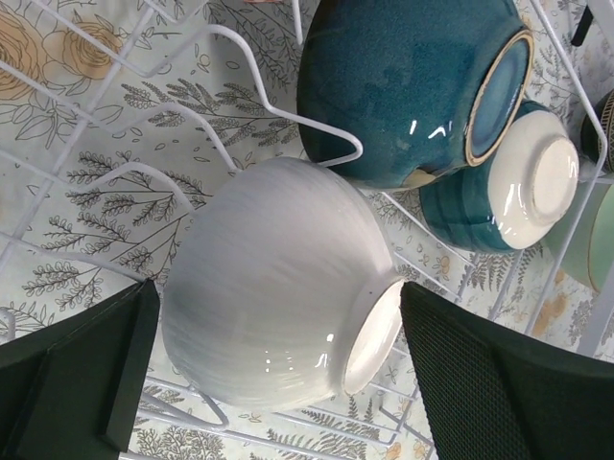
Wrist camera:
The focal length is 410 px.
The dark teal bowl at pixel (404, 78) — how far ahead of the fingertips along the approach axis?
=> 70 mm
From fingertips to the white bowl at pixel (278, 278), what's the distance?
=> 7 mm
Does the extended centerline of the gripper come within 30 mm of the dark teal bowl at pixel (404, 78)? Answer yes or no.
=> no
